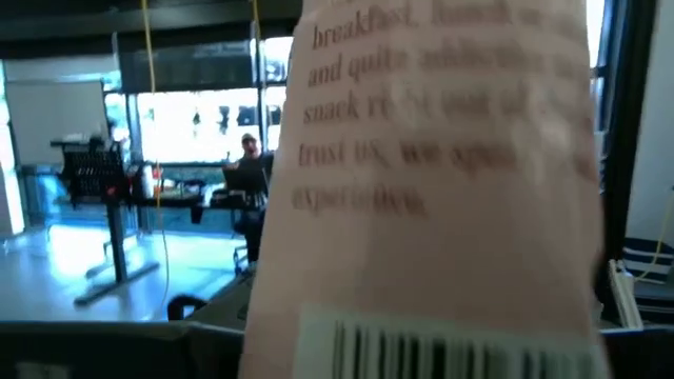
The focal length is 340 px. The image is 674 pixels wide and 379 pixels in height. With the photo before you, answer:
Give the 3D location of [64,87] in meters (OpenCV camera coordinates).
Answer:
(-2.786, -1.063, 3.409)

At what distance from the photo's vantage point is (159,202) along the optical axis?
219.5 centimetres

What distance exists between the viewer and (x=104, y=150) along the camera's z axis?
215.0 centimetres

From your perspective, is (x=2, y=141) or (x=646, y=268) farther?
(x=2, y=141)

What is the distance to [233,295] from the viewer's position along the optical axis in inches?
27.45

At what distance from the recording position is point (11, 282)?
9.144ft

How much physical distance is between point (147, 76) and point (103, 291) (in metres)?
2.197

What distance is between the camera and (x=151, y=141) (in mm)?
3653

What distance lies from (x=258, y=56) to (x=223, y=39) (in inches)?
15.72

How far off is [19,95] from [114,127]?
3.199ft

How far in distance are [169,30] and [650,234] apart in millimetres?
4864

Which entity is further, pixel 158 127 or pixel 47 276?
pixel 158 127

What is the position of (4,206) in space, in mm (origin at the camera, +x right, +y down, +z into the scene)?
(-3537, 147, 3560)

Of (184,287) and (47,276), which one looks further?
(47,276)

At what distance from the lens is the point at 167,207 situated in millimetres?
2202

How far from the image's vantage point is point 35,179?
3.627 meters

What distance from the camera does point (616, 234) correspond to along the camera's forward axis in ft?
1.971
